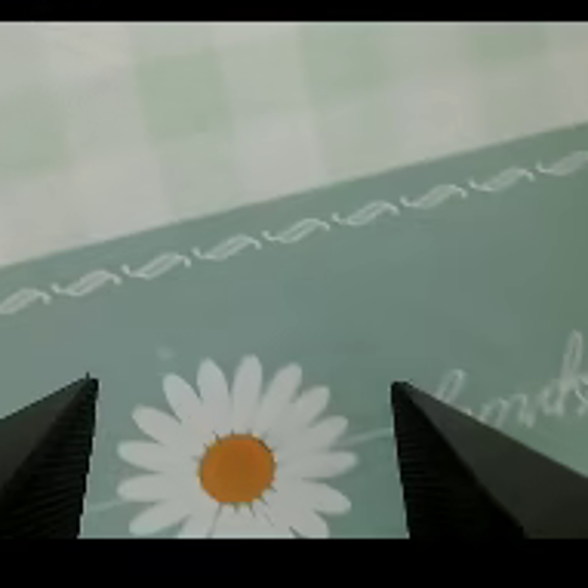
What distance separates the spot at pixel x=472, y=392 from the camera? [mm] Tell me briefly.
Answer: Estimated at 383 mm.
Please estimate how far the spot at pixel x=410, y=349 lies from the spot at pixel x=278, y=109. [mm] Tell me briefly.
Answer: roughly 136 mm
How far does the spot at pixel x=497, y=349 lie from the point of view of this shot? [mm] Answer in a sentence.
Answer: I'd say 383 mm.
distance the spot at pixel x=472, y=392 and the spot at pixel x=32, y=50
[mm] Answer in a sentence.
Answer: I get 271 mm.
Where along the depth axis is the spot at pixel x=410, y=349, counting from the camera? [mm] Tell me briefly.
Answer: Depth: 376 mm.
